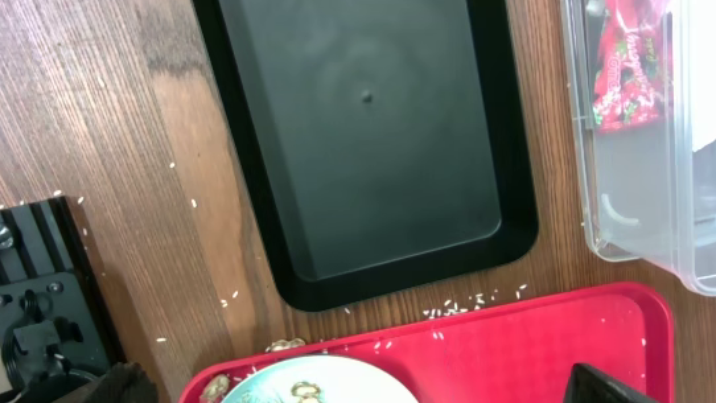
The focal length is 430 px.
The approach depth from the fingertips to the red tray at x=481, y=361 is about 20.6 cm.
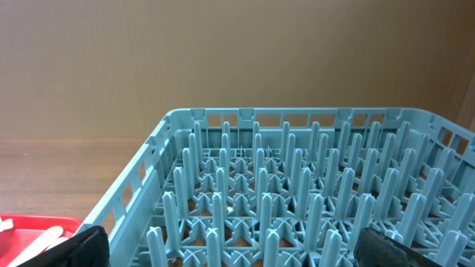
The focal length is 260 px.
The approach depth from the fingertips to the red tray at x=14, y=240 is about 18.0 cm.
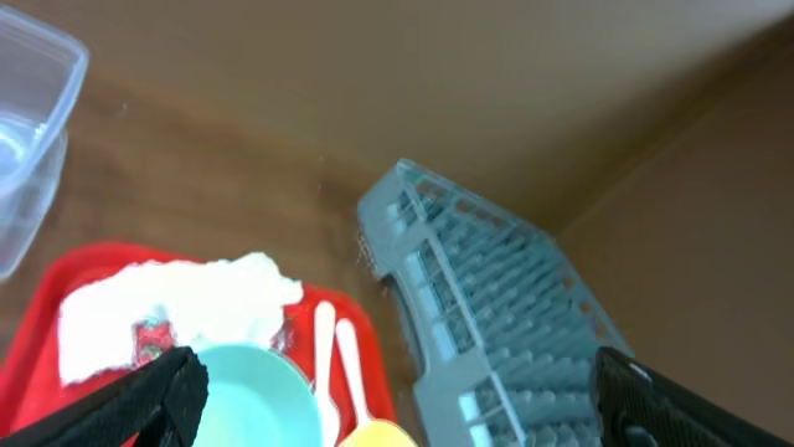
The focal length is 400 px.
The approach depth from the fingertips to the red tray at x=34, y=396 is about 10.4 cm.
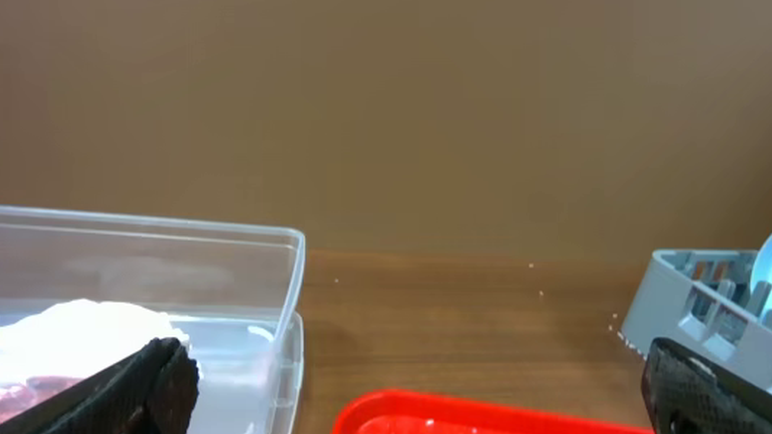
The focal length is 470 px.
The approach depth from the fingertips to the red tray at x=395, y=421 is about 18.3 cm.
